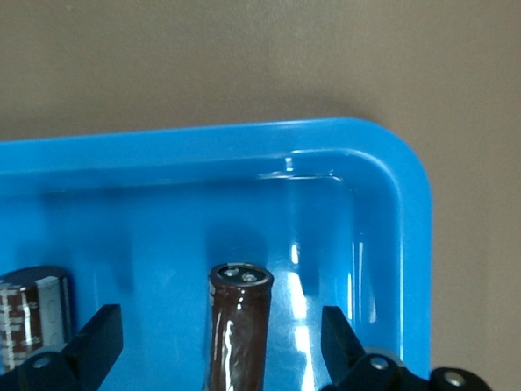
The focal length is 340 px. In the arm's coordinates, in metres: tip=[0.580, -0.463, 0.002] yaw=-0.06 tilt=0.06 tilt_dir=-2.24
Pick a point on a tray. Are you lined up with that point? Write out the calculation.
Tray: at (321, 201)
Where the gripper would land: (221, 324)
Gap right in the picture ≈ 0.049 m
Gap up in the picture ≈ 0.058 m
Picture right, in the arm's axes = (cos(yaw), sin(yaw)) = (cos(-0.06), sin(-0.06)) = (0.998, -0.060)
Picture up, in the arm's axes = (-sin(yaw), cos(yaw)) = (0.060, 0.998)
Move = gap right · picture right + gap up · picture up = 0.049 · (0.998, -0.060) + 0.058 · (0.060, 0.998) = (0.052, 0.055) m
Goal = tip + move = (0.580, -0.463) + (0.052, 0.055) = (0.632, -0.408) m
Distance to move = √(0.052² + 0.055²) = 0.076 m
Lined up (within 0.02 m)? 0.076 ≥ 0.02, so no
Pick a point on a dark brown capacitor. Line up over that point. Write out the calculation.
Dark brown capacitor: at (239, 286)
Where the gripper would land: (221, 324)
Gap right in the picture ≈ 0.009 m
Gap up in the picture ≈ 0.028 m
Picture right, in the arm's axes = (cos(yaw), sin(yaw)) = (cos(-0.06), sin(-0.06)) = (0.998, -0.060)
Picture up, in the arm's axes = (-sin(yaw), cos(yaw)) = (0.060, 0.998)
Move = gap right · picture right + gap up · picture up = 0.009 · (0.998, -0.060) + 0.028 · (0.060, 0.998) = (0.011, 0.027) m
Goal = tip + move = (0.580, -0.463) + (0.011, 0.027) = (0.591, -0.436) m
Distance to move = √(0.011² + 0.027²) = 0.029 m
Lined up already (within 0.02 m)? 0.029 ≥ 0.02, so no
